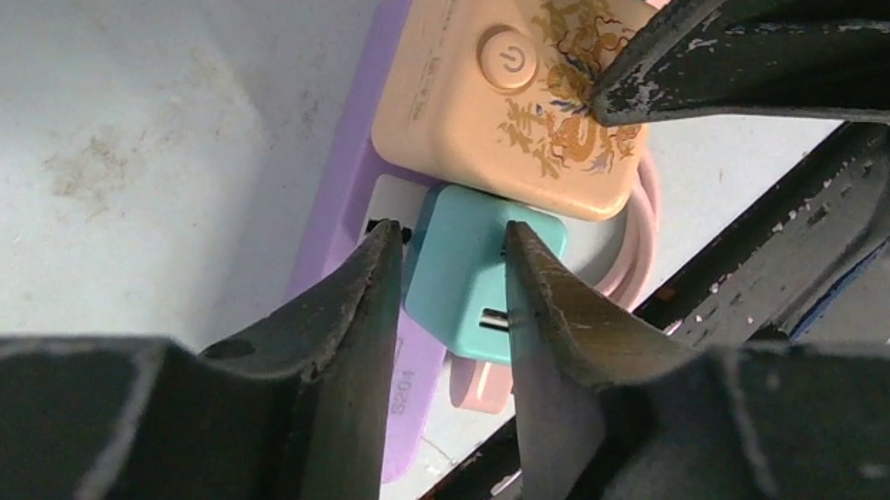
Which direction, right or left, must x grow across the image so that the purple power strip gets a larger x than the beige cube adapter @ (518,29)?
left
Viewed from the camera, which direction does the purple power strip move if it trades places with the beige cube adapter @ (518,29): left or right?
right
If you crop this photo a little at a time from the bottom edge, which of the teal adapter @ (455,287) or the purple power strip gets cut off first?
the teal adapter
